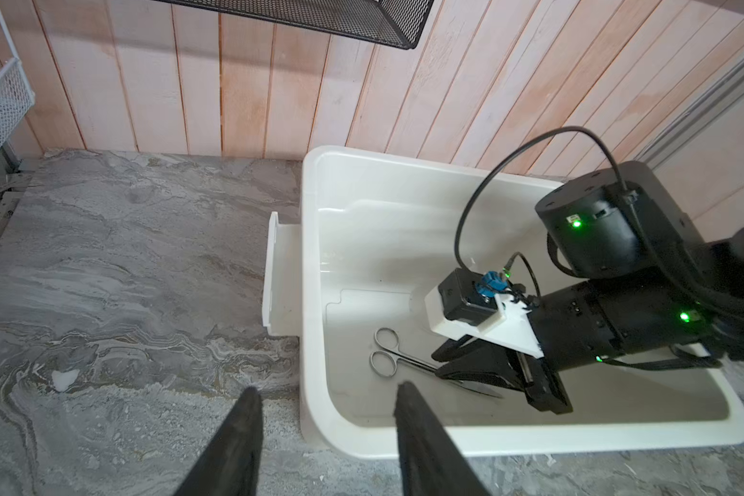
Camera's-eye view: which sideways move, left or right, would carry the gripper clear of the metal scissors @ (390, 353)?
left
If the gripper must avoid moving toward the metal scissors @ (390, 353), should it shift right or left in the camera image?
left
